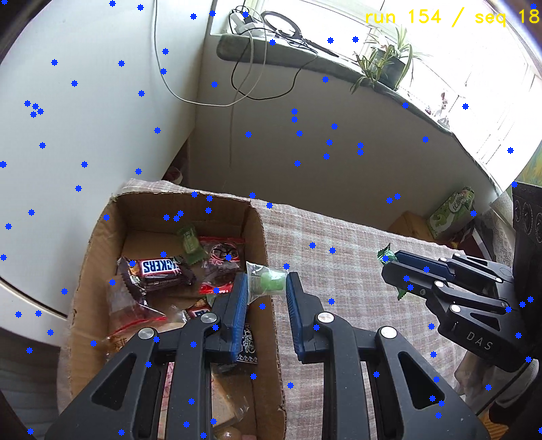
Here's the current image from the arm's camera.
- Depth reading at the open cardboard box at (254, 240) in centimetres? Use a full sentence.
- Seen from the camera, the open cardboard box at (254, 240) lies at a depth of 21.6 centimetres.
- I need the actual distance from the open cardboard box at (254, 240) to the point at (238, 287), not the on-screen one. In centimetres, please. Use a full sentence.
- The vector from the open cardboard box at (254, 240) to the point at (238, 287) has a length of 11.4 centimetres.
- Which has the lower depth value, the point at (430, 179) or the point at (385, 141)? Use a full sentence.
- The nearer to the camera, of the point at (430, 179) and the point at (385, 141), is the point at (385, 141).
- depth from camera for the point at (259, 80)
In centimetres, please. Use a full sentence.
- From the viewpoint of this photo, the point at (259, 80) is 46.5 centimetres away.
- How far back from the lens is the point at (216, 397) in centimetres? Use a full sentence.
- The distance between the lens and the point at (216, 397) is 11.7 centimetres.
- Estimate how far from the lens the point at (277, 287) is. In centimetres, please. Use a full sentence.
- In camera coordinates, the point at (277, 287) has a depth of 12.7 centimetres.
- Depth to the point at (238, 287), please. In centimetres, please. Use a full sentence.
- The photo places the point at (238, 287) at a depth of 10.3 centimetres.
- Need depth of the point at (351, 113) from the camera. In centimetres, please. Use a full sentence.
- In camera coordinates, the point at (351, 113) has a depth of 52.0 centimetres.
